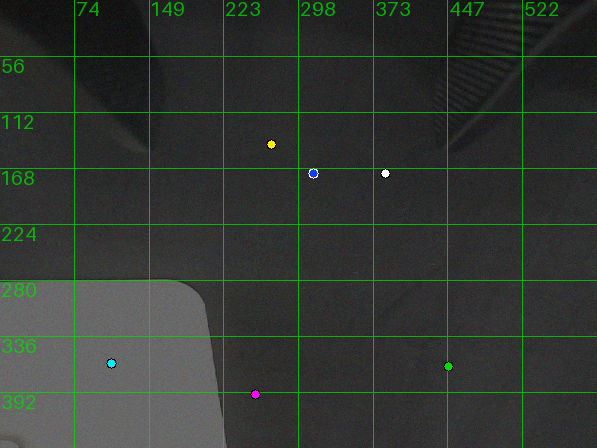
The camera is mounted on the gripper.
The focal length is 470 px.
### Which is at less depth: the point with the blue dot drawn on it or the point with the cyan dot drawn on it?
the point with the blue dot drawn on it

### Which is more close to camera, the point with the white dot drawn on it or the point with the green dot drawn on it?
the point with the white dot drawn on it

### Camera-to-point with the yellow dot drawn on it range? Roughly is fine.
34cm

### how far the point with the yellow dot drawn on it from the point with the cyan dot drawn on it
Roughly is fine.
28cm

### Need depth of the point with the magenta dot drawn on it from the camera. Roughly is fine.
50cm

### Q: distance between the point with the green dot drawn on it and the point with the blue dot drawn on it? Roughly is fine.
25cm

